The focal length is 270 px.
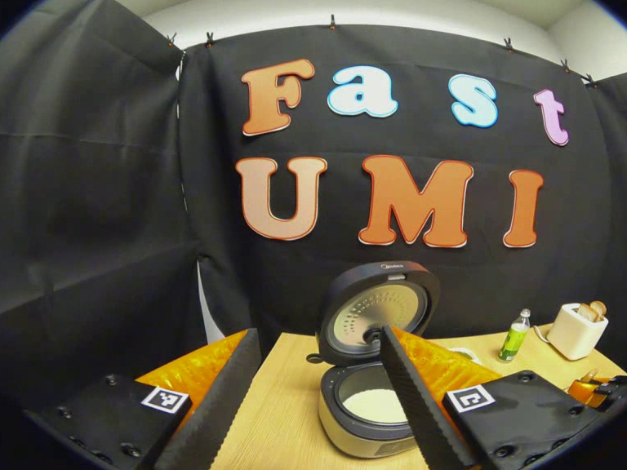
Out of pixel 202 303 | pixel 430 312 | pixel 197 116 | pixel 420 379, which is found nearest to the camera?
pixel 420 379

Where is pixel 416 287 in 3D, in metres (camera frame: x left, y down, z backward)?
(-0.179, 0.106, -0.423)

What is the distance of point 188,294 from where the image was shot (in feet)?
3.07

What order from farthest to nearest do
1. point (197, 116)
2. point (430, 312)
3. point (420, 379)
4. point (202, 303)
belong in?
point (202, 303) → point (197, 116) → point (430, 312) → point (420, 379)

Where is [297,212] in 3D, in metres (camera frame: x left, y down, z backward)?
(0.054, -0.085, -0.873)

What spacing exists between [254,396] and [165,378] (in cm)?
59.7

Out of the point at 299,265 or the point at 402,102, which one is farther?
the point at 299,265

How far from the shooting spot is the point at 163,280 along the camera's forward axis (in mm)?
786

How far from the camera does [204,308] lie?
103.7cm

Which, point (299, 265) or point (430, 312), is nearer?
point (430, 312)

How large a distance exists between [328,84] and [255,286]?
93.1 centimetres

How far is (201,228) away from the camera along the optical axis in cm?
97.9

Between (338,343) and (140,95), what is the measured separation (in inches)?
40.51

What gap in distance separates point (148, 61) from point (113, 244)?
0.77 meters

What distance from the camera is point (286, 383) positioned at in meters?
0.60

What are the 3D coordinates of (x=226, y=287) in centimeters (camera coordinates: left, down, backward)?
(37.1, 26.0, -105.6)

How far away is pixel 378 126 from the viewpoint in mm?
756

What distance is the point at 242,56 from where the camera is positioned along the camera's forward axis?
0.78m

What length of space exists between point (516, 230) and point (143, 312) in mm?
1289

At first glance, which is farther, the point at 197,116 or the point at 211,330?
the point at 211,330

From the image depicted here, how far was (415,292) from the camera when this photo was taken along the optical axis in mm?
432

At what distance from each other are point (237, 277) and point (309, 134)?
2.345 ft

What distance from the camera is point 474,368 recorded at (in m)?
0.08
